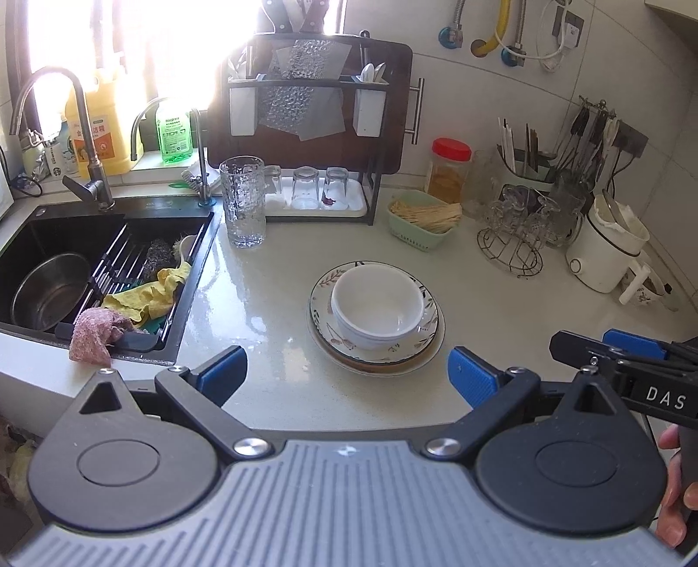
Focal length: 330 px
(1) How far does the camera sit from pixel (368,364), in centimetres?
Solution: Roughly 39.7 cm from the viewpoint.
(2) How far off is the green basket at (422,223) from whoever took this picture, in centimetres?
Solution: About 61.4 cm.
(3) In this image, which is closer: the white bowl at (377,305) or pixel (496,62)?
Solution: Pretty sure it's the white bowl at (377,305).
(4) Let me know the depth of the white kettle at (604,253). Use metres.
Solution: The depth is 0.556 m.
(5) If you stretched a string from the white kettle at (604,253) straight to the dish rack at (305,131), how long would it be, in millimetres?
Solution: 674 mm or so.
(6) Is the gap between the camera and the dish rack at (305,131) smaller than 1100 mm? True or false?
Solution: true
